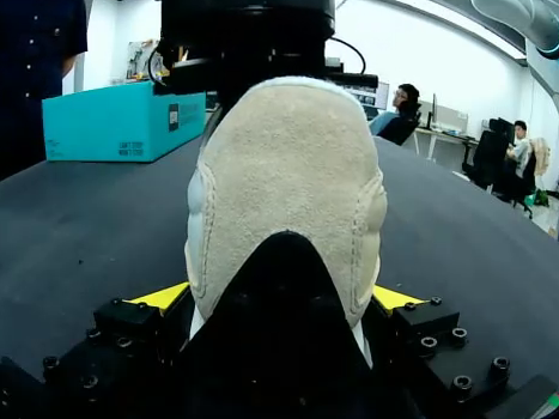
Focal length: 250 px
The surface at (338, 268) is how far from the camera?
76 mm
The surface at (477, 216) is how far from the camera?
281 mm
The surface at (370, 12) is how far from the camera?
2375 mm
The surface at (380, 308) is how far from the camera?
84 mm
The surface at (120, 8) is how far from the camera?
2240 mm
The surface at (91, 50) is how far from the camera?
2089 mm
